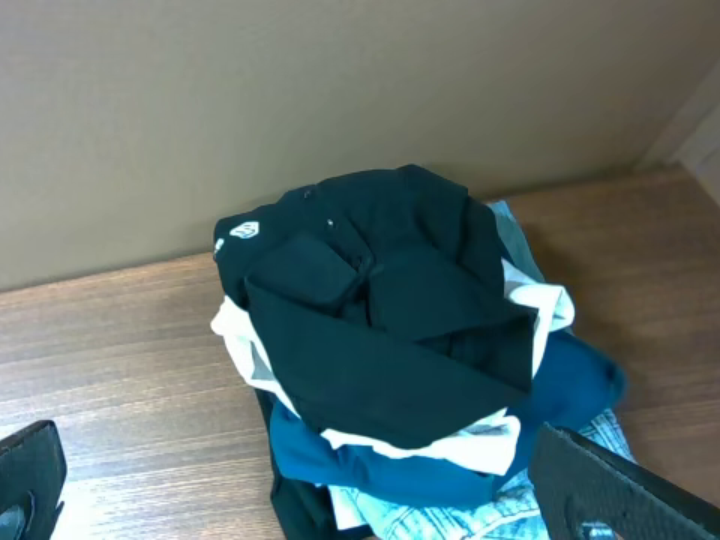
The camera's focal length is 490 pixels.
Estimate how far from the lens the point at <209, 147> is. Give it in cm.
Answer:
Approx. 42.3 cm
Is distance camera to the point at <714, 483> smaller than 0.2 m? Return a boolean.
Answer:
False
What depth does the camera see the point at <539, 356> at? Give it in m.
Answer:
Approx. 0.339 m
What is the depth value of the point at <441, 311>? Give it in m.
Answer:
Approx. 0.326 m
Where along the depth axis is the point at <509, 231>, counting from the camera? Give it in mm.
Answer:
Approx. 475 mm
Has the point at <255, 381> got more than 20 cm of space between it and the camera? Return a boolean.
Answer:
True
